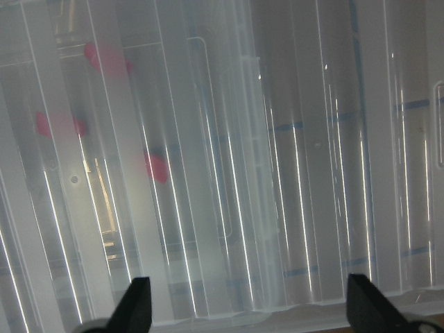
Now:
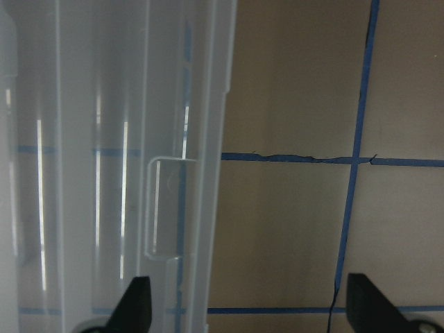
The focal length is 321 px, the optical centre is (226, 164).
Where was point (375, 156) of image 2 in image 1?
out of view
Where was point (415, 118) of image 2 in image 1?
out of view
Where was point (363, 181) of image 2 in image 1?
out of view
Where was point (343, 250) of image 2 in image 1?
out of view
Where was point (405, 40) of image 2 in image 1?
out of view
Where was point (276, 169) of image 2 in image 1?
out of view
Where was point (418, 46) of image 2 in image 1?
out of view
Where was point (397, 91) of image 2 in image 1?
out of view
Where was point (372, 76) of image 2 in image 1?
out of view
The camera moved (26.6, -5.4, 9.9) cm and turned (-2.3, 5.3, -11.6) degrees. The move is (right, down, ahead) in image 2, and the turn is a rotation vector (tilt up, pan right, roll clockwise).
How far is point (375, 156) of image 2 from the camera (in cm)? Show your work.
Same point in image 1: out of view, so can't triangulate
Depth ≈ 43.1 cm
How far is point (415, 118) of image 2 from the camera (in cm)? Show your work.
Same point in image 1: out of view, so can't triangulate
Depth ≈ 42.3 cm
